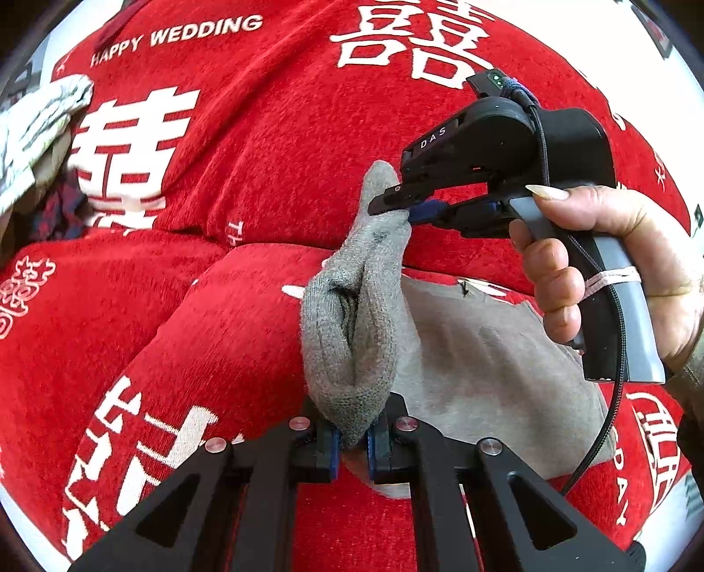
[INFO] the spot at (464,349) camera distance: 27.2cm
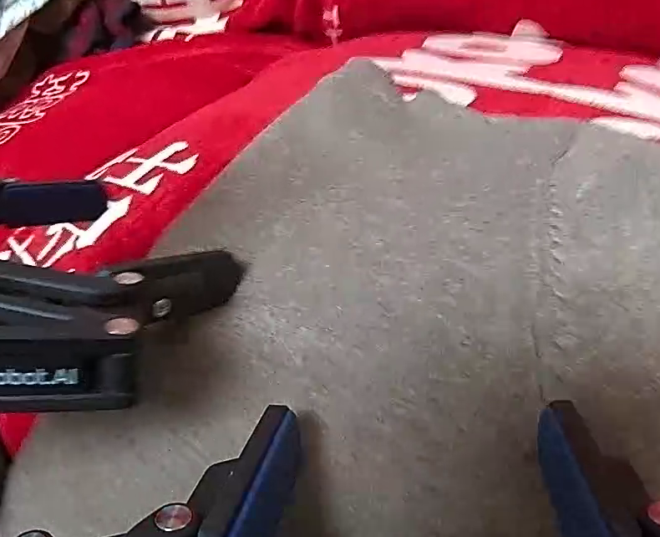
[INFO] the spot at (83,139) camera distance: 48.5cm
